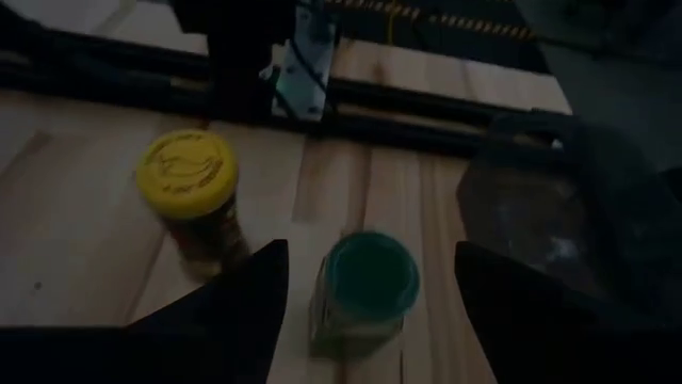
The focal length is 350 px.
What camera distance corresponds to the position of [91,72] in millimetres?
311

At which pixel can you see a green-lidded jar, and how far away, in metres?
(368,280), 0.157 metres

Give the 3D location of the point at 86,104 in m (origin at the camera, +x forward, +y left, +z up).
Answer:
(0.327, 0.246, 0.086)

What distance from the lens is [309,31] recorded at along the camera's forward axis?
0.411 meters

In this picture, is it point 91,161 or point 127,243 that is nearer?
point 127,243

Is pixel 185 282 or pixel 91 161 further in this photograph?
pixel 91 161

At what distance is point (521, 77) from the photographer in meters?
0.480

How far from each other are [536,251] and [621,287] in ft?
0.235

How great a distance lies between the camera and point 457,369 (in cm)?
24.2

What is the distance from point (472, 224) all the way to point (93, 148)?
34.4 cm

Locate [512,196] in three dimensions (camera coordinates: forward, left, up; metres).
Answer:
(0.341, -0.168, -0.003)

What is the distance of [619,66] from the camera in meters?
2.518

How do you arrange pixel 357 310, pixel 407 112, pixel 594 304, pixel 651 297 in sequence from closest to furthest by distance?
pixel 594 304 < pixel 357 310 < pixel 651 297 < pixel 407 112

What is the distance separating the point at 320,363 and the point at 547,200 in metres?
0.273

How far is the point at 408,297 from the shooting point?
15.7 cm

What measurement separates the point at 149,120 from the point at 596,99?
8.764 feet

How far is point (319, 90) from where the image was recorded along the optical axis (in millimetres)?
356

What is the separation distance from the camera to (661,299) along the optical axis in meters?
0.270

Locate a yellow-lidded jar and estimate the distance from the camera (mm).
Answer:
[193, 185], 168 mm
